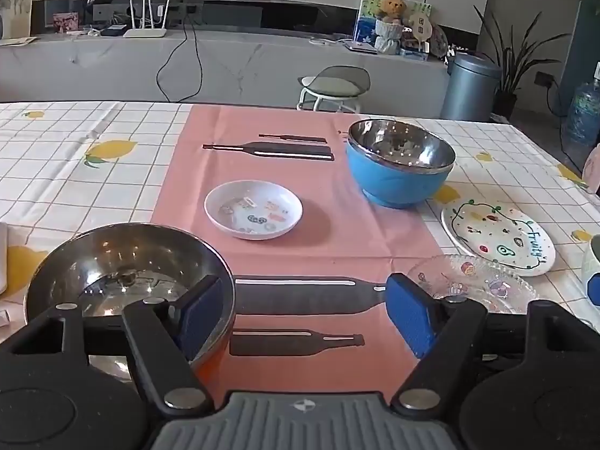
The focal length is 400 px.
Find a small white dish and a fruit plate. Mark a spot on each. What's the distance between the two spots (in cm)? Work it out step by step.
Small white dish: pixel (249, 209), depth ≈ 40.8 cm
Fruit plate: pixel (487, 229), depth ≈ 42.5 cm
Gap across the image ≈ 26.9 cm
Depth gap = 42.5 − 40.8 = 1.7 cm
Straight-line distance = √(gap across the image² + depth gap²) = √(26.9² + 1.7²) = 27.0 cm
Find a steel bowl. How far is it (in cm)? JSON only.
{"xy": [109, 268], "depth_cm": 23.9}
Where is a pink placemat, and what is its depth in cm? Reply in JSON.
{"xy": [342, 236], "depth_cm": 39.4}
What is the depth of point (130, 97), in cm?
172.8
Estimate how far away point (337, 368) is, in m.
0.260
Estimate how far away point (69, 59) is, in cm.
157.7
